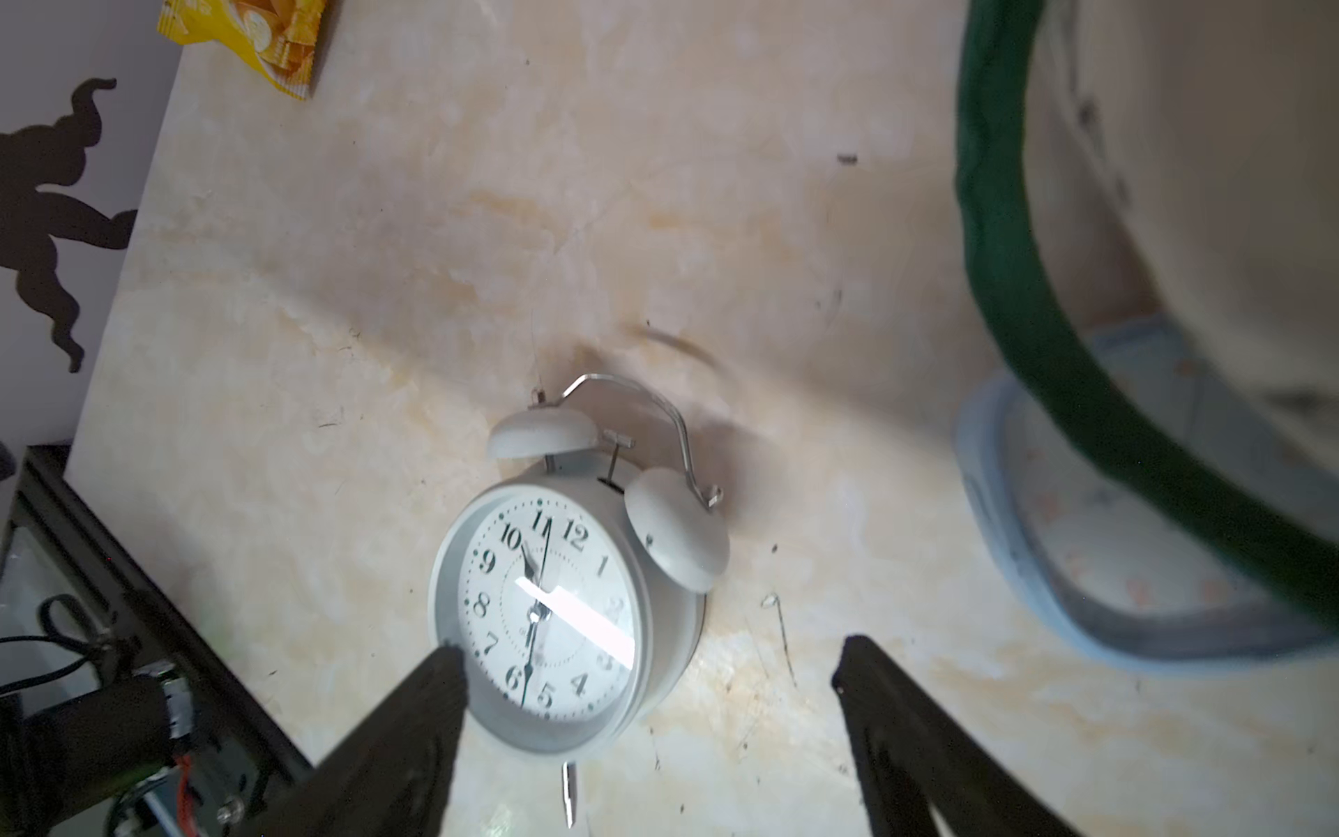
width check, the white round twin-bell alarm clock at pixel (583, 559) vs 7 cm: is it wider Yes.
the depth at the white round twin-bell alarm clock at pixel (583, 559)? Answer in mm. 190
